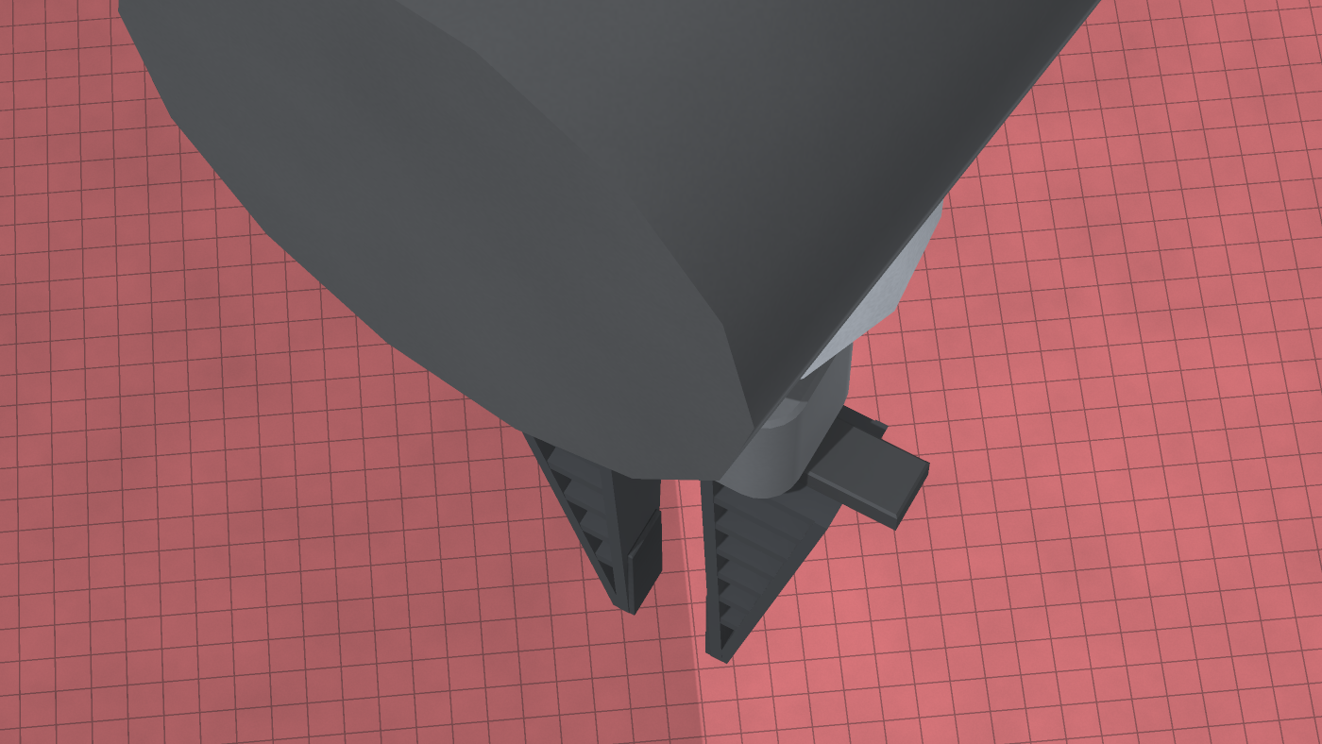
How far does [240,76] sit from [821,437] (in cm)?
16.8

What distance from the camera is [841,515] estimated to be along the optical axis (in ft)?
6.04

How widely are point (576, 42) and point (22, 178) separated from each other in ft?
5.14

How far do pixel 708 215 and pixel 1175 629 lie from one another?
1430 millimetres

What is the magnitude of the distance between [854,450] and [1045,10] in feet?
0.50

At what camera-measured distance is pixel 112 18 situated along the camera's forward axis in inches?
77.87

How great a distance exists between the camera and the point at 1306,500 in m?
1.84

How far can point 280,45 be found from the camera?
17.32 inches

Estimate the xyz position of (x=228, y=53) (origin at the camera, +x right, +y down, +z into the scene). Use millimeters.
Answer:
(-58, -43, 454)

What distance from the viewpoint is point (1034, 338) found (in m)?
1.89

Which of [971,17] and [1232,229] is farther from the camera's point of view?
[1232,229]

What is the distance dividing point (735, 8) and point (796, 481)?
7.68 inches

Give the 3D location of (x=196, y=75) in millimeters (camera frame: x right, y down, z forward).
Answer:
(-65, -41, 468)

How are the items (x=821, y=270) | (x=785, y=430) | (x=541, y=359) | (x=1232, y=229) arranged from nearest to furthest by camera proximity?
(x=821, y=270), (x=541, y=359), (x=785, y=430), (x=1232, y=229)

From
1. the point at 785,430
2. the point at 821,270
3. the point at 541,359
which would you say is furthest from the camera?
the point at 785,430

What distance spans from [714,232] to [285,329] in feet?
4.88

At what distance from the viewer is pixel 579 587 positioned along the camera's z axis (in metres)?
1.82

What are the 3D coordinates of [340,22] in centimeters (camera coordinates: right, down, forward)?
(-4.0, -4.4, 42.1)

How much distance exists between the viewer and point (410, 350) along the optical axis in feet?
1.64

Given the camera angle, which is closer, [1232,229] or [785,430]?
[785,430]

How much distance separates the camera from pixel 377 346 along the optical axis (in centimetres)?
188.4

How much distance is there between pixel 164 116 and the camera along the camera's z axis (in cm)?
194.9
